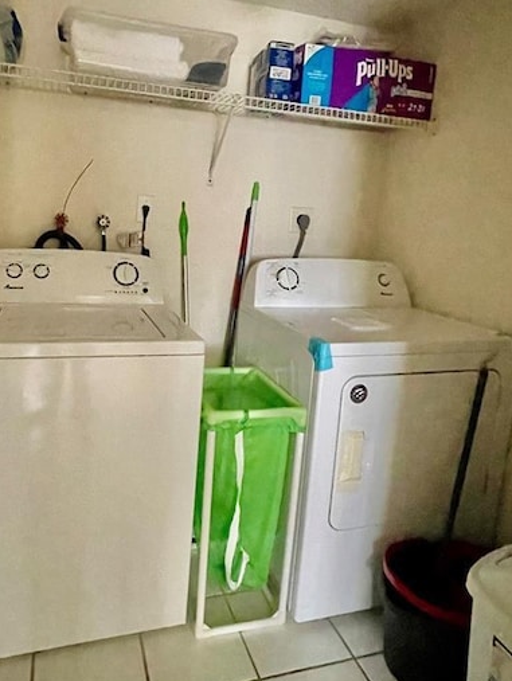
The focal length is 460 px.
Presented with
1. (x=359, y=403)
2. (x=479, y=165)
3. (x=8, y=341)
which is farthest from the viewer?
(x=479, y=165)

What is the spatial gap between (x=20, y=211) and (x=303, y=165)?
1240mm

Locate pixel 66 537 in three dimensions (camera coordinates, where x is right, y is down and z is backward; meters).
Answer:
(-0.54, 0.55, -1.30)

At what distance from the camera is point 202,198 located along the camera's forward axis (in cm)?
192

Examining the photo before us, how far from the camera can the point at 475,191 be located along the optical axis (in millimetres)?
1835

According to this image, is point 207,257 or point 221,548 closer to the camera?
point 221,548

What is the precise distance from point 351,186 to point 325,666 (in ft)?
6.08

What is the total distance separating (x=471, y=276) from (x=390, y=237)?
18.6 inches

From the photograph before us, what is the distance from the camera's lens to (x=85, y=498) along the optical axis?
1.29 meters

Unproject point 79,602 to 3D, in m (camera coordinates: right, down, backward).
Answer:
(-0.53, 0.77, -1.39)

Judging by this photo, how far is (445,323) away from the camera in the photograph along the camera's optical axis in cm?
189

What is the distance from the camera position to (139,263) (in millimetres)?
1727

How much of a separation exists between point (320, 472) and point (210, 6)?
5.93 ft

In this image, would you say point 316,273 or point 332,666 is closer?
point 332,666

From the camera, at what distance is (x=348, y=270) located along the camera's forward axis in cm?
207

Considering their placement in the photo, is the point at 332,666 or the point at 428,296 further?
the point at 428,296

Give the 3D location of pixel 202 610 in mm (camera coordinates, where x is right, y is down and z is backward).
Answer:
(-185, 845, -1546)

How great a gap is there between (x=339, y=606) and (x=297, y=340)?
92 cm

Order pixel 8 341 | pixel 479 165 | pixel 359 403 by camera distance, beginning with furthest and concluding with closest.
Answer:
pixel 479 165 → pixel 359 403 → pixel 8 341

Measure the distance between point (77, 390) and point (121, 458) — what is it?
243 mm

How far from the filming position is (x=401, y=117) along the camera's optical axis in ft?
6.15

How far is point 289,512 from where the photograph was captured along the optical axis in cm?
161

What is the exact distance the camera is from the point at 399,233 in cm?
219
